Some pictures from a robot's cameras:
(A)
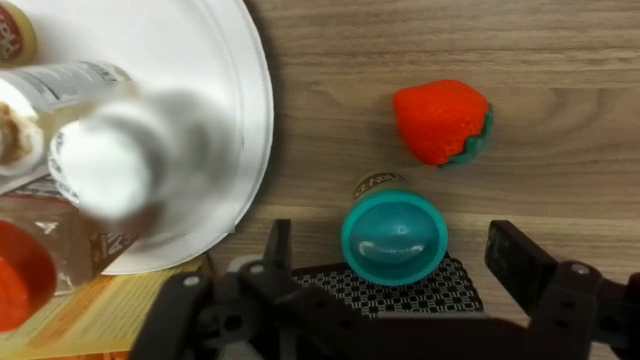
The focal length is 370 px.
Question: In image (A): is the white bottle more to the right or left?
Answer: Left

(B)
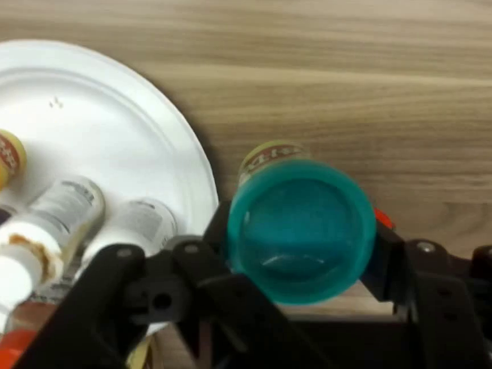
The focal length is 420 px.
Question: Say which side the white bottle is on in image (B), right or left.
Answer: Left

